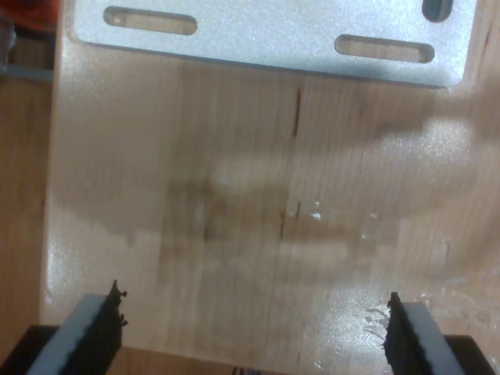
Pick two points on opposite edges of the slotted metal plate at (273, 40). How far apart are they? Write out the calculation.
Actual size ≈ 12.6 cm
Edge pixels: (94, 43), (469, 43)
Size in pixels = 469 − 94 = 375 px
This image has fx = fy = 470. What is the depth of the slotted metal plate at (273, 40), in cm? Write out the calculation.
Distance from the camera = focal length × actual size / size in pixels = 470 × 12.6 / 375 = 15.8 cm
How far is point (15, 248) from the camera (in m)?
0.85
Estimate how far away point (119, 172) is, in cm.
17.5
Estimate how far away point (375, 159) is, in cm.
16.7
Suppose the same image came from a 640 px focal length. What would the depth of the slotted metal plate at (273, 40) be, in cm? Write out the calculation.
Distance from the camera = focal length × actual size / size in pixels = 640 × 12.6 / 375 = 21.5 cm
